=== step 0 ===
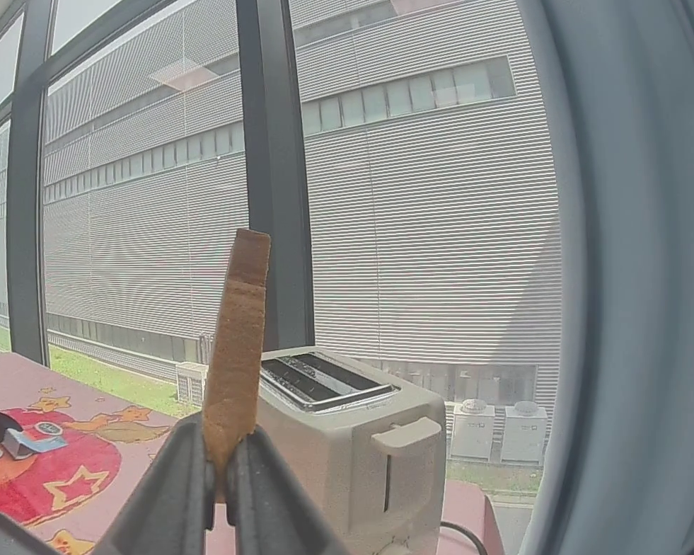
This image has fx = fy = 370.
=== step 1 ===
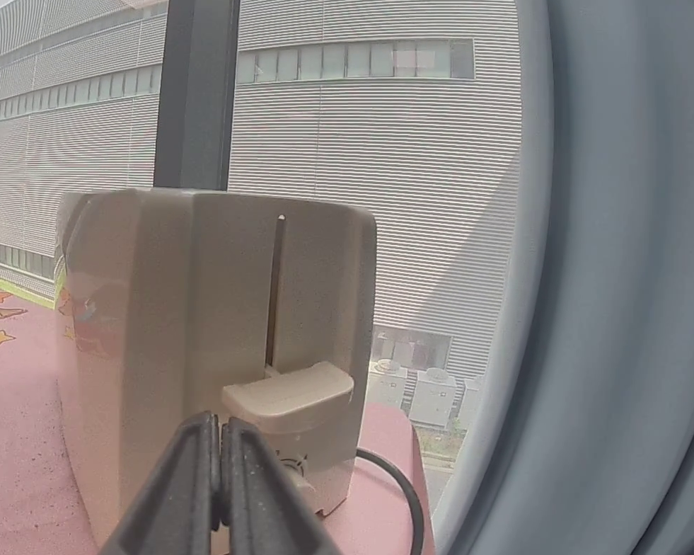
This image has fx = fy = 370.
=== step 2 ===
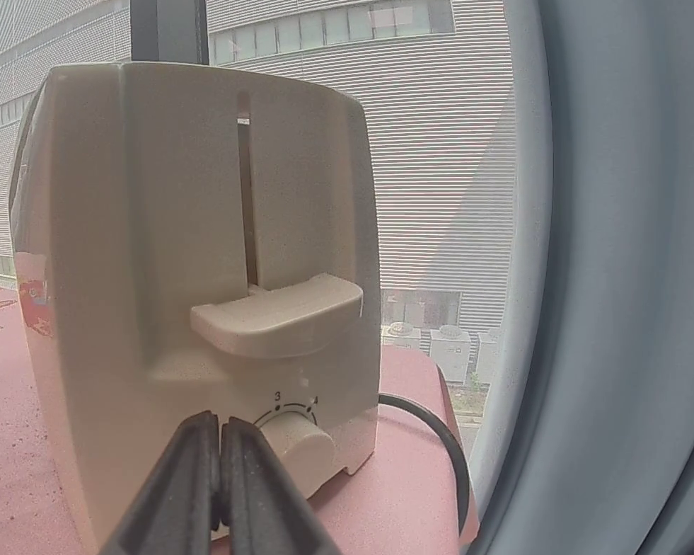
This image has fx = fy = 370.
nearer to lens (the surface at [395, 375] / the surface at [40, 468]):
The surface at [40, 468]
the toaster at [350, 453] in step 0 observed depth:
9.0 in
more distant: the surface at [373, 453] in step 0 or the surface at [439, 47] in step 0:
The surface at [439, 47] in step 0
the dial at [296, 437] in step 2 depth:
4.2 in
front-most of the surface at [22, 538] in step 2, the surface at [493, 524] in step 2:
The surface at [22, 538] in step 2
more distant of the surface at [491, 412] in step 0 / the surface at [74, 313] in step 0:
The surface at [74, 313] in step 0
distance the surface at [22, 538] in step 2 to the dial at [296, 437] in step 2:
4.5 in
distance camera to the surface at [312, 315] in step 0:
32.7 in
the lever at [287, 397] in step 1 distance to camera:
4.9 in
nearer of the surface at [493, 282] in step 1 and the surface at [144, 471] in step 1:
The surface at [144, 471] in step 1
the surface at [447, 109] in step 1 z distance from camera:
21.9 in
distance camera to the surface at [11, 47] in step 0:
54.5 in
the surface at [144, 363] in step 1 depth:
3.9 in
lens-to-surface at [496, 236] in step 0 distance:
27.2 in
